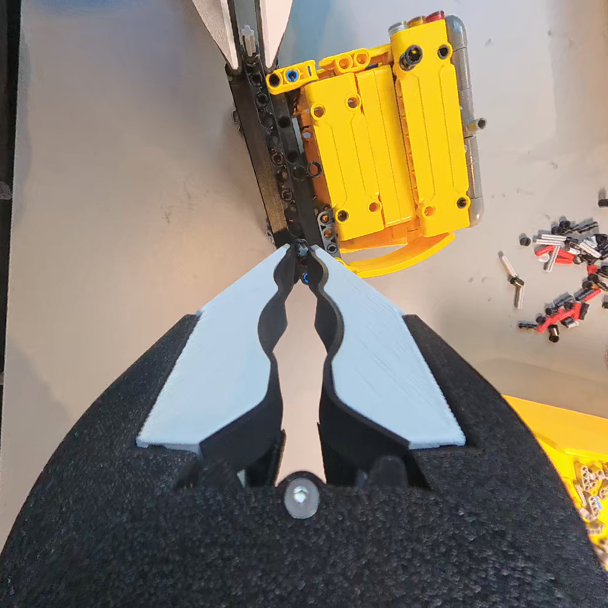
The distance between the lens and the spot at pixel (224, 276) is twenty-six centimetres.
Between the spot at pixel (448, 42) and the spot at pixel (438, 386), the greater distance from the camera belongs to the spot at pixel (448, 42).
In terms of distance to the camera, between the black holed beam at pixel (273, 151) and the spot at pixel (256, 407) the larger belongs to the black holed beam at pixel (273, 151).
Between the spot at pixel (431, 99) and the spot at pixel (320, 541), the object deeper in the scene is the spot at pixel (431, 99).
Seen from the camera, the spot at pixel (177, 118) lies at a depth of twenty-three centimetres.
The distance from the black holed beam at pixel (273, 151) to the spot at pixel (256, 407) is twelve centimetres.
